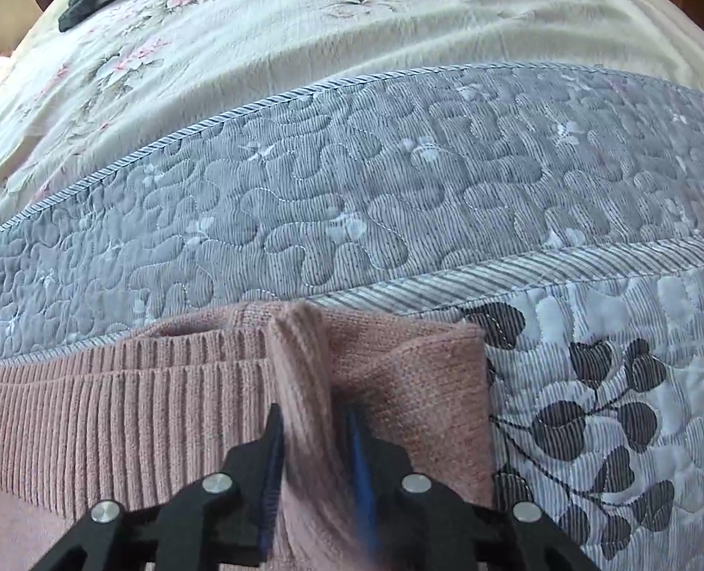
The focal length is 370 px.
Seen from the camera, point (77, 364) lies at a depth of 6.2 inches.
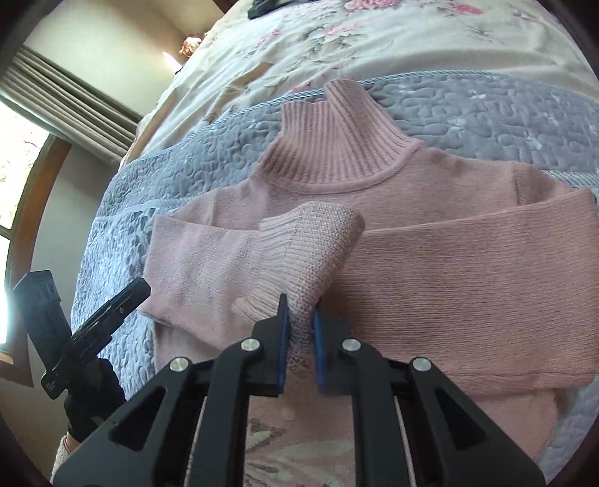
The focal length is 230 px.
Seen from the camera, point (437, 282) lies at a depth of 5.6 inches.
